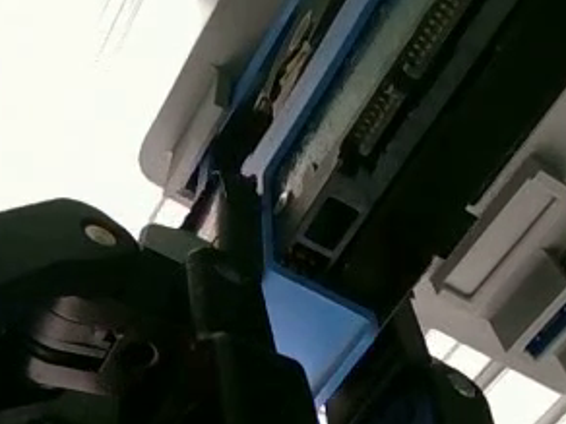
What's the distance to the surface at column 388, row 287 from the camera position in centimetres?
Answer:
Close to 12.0 cm.
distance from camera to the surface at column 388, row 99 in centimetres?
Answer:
Somewhere near 11.3 cm.
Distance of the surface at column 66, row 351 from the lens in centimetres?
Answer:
Roughly 10.3 cm.
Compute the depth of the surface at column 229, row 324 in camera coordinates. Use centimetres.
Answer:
The depth is 10.3 cm.
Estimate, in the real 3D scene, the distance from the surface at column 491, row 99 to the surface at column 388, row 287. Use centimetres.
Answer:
Around 3.2 cm, point to point.
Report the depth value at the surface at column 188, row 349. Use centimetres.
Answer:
Roughly 10.0 cm.
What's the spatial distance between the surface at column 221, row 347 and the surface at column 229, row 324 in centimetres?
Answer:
Just about 1.2 cm.
